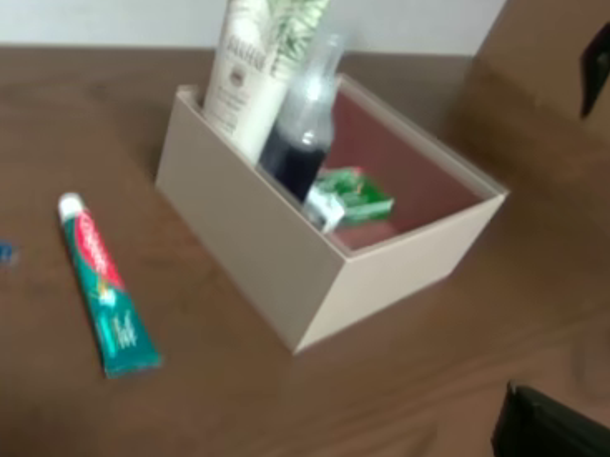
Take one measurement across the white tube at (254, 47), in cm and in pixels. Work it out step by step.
Physical span ≈ 5.5 cm
Edges: (222, 36), (300, 64)
Apparent span = √((300 − 222)² + (64 − 36)²) = 83 px
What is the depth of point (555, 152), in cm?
76.4
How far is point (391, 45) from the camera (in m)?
0.897
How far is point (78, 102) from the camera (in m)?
0.525
